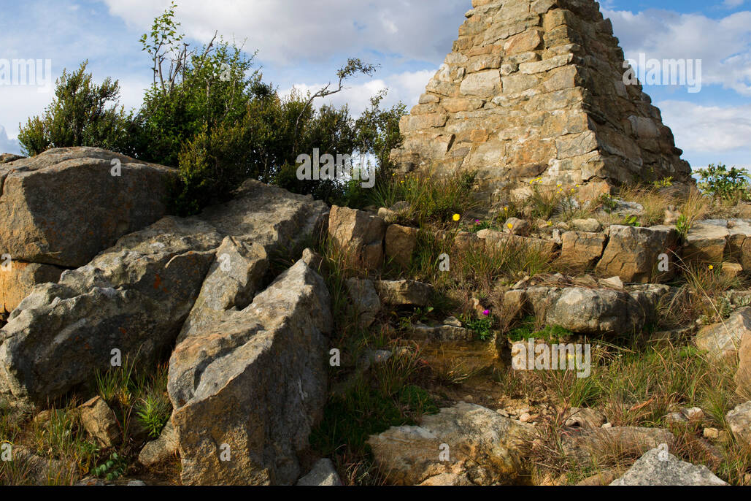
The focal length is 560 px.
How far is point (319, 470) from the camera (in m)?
4.273
